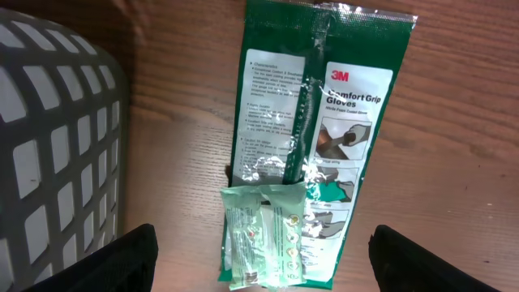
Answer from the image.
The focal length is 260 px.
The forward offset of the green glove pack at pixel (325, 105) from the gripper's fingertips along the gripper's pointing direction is 16 centimetres.
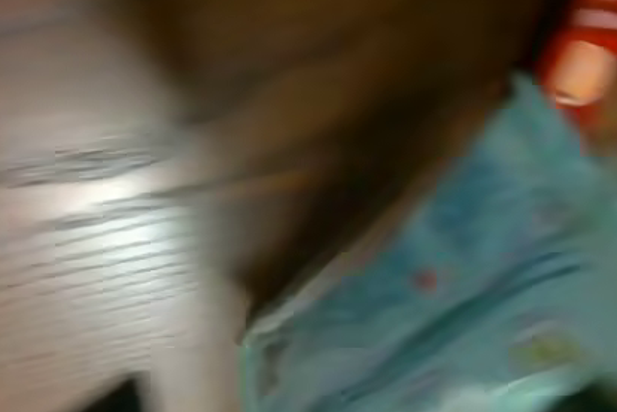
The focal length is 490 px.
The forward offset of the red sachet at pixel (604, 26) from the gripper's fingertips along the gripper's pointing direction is 6 centimetres.
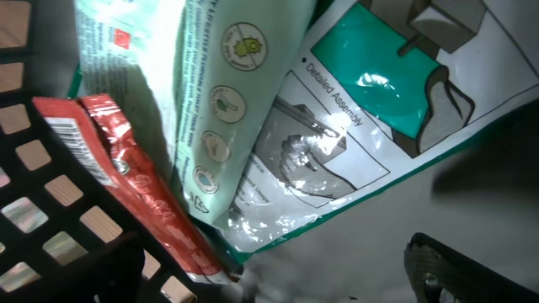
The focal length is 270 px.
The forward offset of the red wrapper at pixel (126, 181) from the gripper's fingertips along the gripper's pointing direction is 2 centimetres.
